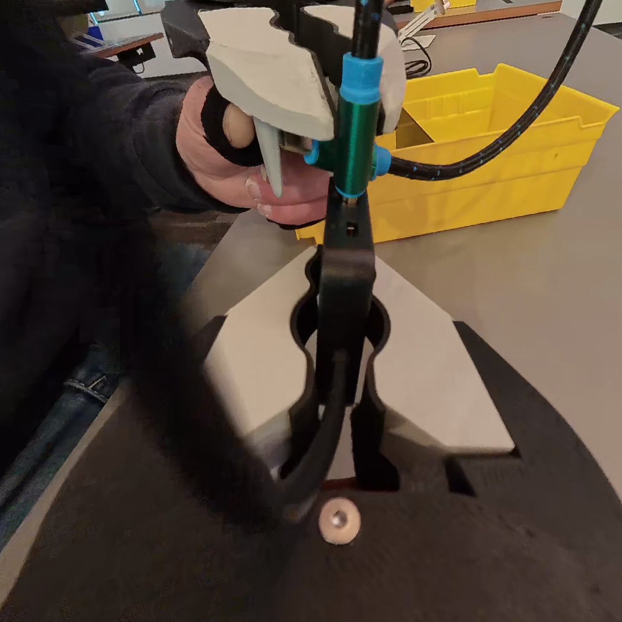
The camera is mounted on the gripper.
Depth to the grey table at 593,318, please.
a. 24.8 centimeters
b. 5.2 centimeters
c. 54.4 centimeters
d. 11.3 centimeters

a.

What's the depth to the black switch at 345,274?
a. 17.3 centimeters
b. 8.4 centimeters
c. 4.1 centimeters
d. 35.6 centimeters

b.

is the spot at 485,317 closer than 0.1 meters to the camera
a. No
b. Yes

a.

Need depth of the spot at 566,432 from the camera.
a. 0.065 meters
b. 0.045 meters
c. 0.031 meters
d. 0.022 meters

a.

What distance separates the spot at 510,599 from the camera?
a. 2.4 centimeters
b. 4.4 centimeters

b.

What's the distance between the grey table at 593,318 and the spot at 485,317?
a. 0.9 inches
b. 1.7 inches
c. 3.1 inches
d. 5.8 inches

c.

